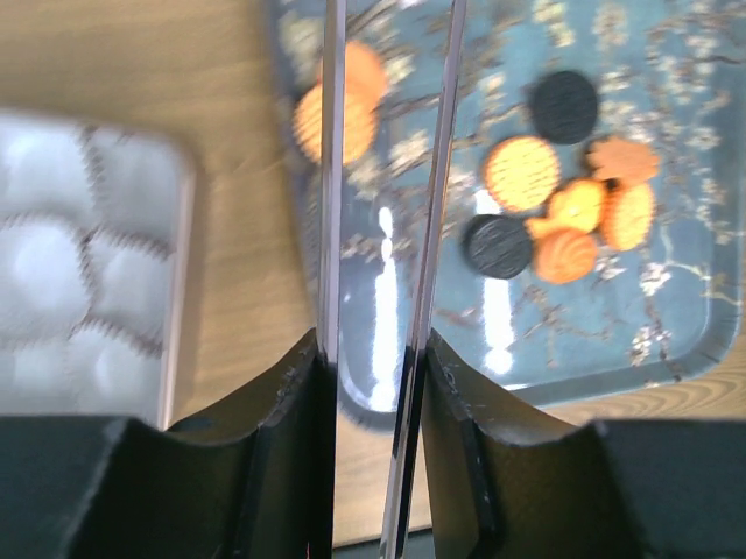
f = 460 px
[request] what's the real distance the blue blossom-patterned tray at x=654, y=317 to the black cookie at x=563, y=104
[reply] 0.176 m
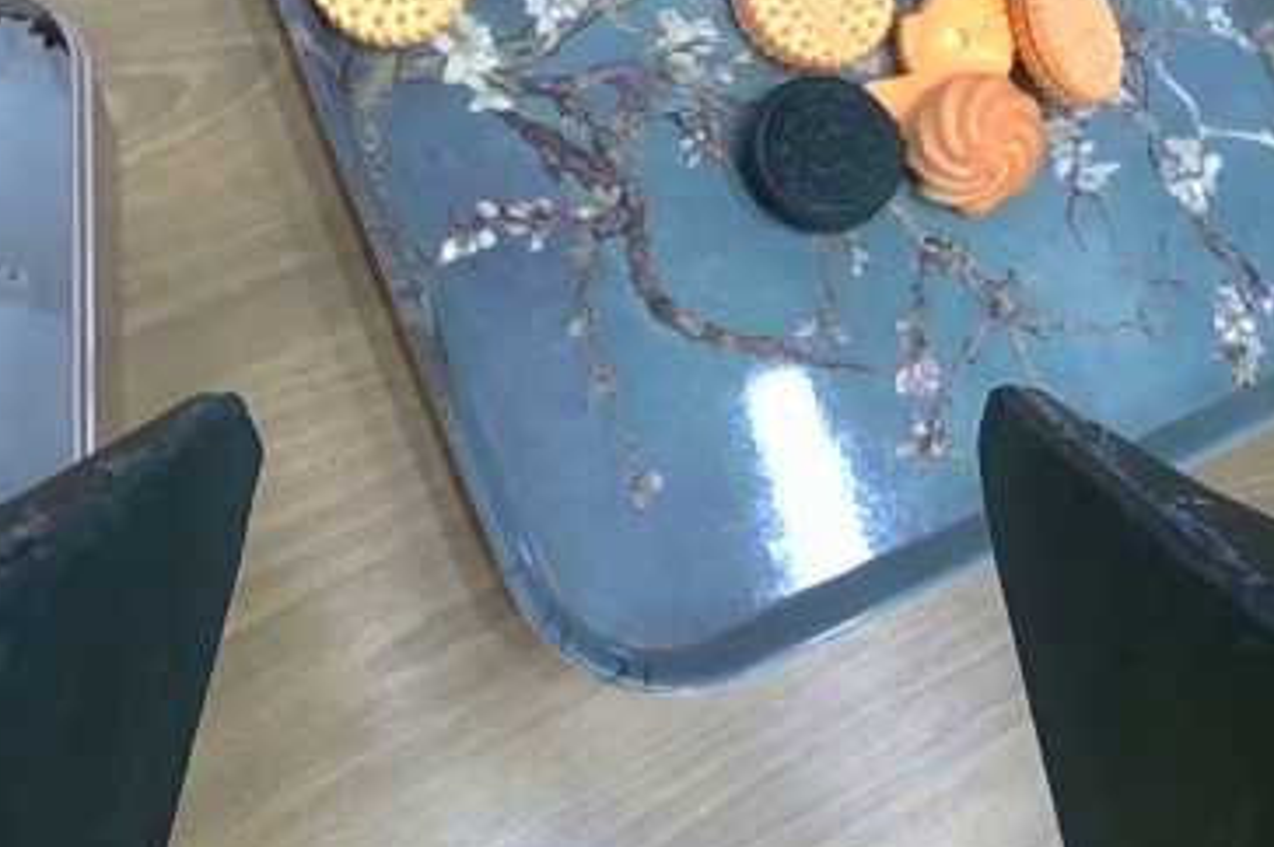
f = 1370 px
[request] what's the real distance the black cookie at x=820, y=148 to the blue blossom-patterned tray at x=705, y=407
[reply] 0.080 m
